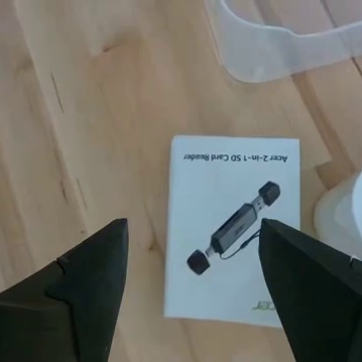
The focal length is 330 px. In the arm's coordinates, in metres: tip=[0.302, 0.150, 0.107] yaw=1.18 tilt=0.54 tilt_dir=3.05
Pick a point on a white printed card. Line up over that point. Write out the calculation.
White printed card: at (231, 227)
Spot straight below the gripper: (213, 236)
Error right in the image ≈ 0.011 m
Error up in the image ≈ 0.005 m
Image right, in the arm's axes = (cos(yaw), sin(yaw)) = (cos(1.18), sin(1.18)) = (0.381, 0.925)
Image up, in the arm's axes = (-sin(yaw), cos(yaw)) = (-0.925, 0.381)
Move = error right * image right + error up * image up = 0.011 * (0.381, 0.925) + 0.005 * (-0.925, 0.381) = (0.000, 0.012) m
New position = tip + move = (0.302, 0.150) + (0.000, 0.012) = (0.302, 0.162) m
Length of the move = sqrt(0.000^2 + 0.012^2) = 0.012 m
Lined up before the move (within 0.02 m)? 0.012 < 0.02, so yes
